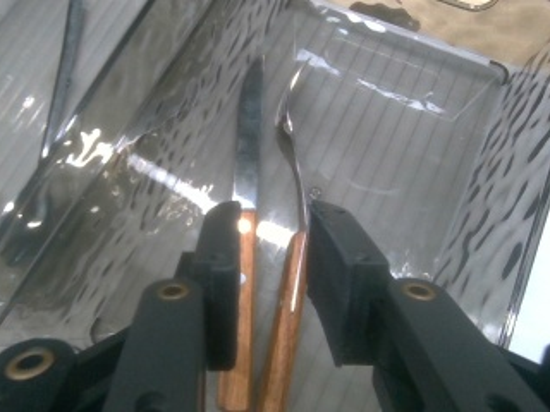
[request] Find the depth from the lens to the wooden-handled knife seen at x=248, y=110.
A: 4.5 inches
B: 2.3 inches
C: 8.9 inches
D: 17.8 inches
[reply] C
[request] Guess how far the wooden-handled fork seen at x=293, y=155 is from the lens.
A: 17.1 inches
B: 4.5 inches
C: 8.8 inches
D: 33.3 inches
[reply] C
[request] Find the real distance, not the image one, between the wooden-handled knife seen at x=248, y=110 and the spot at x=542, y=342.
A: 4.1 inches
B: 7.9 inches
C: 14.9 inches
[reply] B
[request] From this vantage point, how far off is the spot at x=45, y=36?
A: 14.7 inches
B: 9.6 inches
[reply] B
